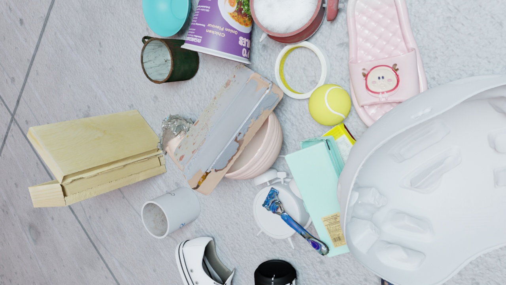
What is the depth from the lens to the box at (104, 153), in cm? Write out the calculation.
Opposite edges: (28, 188), (165, 164)
True span parallel to the image plane ≈ 29.3 cm
Span in pixels = √((165 − 28)² + (188 − 164)²) = 139 px
Focal length ≈ 360 px
Depth = focal length × true span / span in pixels = 360 × 29.3 / 139 = 75.9 cm
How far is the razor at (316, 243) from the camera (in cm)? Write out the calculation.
Opposite edges: (267, 195), (326, 254)
True span parallel to the image plane ≈ 13.7 cm
Span in pixels = √((326 − 267)² + (254 − 195)²) = 83 px
Depth = focal length × true span / span in pixels = 360 × 13.7 / 83 = 59.4 cm
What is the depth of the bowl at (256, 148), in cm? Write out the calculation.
Opposite edges: (274, 112), (225, 177)
True span parallel to the image plane ≈ 14.2 cm
Span in pixels = √((274 − 225)² + (177 − 112)²) = 81 px
Depth = focal length × true span / span in pixels = 360 × 14.2 / 81 = 63.1 cm
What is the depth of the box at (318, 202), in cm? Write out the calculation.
Opposite edges: (303, 140), (348, 252)
True span parallel to the image plane ≈ 18.9 cm
Span in pixels = √((348 − 303)² + (252 − 140)²) = 121 px
Depth = focal length × true span / span in pixels = 360 × 18.9 / 121 = 56.2 cm
